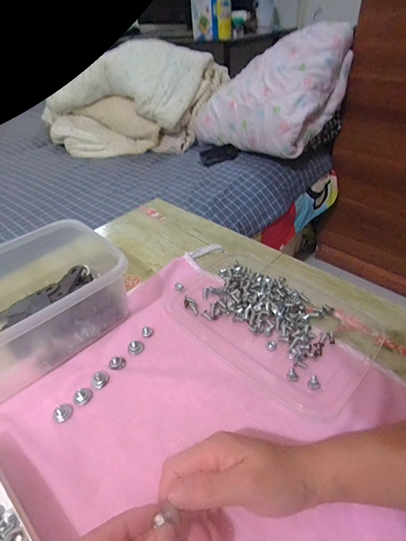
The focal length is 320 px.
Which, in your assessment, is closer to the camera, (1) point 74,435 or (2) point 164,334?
(1) point 74,435

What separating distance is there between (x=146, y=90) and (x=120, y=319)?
2.827ft

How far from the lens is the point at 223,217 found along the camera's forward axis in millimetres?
848

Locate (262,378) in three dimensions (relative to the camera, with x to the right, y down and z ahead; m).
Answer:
(0.061, 0.111, 0.333)

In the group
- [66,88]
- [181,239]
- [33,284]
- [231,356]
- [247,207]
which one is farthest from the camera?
[66,88]

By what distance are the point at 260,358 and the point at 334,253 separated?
1.681m

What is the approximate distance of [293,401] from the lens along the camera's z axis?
0.313m

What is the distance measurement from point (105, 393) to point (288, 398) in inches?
7.26

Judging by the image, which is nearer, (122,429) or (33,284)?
(122,429)

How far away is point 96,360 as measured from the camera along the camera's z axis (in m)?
0.364

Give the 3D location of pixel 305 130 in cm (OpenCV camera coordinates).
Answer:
(25.6, -34.8, 80.8)

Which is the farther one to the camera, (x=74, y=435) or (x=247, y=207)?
(x=247, y=207)

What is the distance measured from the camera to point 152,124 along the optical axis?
3.491ft

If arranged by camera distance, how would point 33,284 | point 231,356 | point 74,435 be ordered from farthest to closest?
1. point 33,284
2. point 231,356
3. point 74,435

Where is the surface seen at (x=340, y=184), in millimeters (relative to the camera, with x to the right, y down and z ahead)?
(569, -355, 1343)

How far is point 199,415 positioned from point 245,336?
103 mm

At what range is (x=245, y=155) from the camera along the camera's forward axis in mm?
1039

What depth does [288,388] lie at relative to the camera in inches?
12.68

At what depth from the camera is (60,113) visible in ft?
3.883

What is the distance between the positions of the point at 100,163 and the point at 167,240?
0.707m

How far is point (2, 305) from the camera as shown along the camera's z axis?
0.449 meters

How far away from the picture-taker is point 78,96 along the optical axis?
1111mm

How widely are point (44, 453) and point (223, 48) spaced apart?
1401 mm
